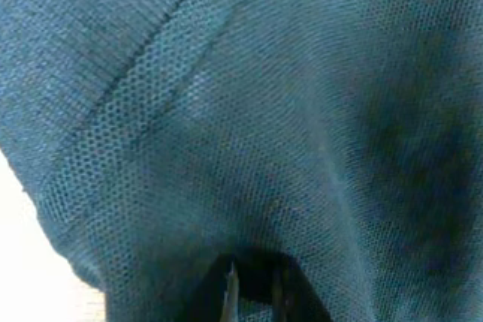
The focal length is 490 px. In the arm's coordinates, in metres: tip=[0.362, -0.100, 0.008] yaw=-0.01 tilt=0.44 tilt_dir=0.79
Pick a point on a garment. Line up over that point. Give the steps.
Garment: at (353, 54)
Going straight down, the gripper lands at: (245, 265)
Offset right in the picture: about 0.030 m
Offset up in the picture: about 0.043 m
Picture right, in the arm's axes = (cos(yaw), sin(yaw)) = (cos(-0.01), sin(-0.01)) = (1.000, -0.010)
Picture up, in the arm's axes = (-sin(yaw), cos(yaw)) = (0.010, 1.000)
Move = offset right * picture right + offset up * picture up = 0.030 * (1.000, -0.010) + 0.043 * (0.010, 1.000) = (0.030, 0.043) m
New position = tip + move = (0.362, -0.100) + (0.030, 0.043) = (0.392, -0.057) m
Distance to move = sqrt(0.030^2 + 0.043^2) = 0.052 m
Lined up before moving (within 0.02 m)? 0.052 >= 0.02, so no
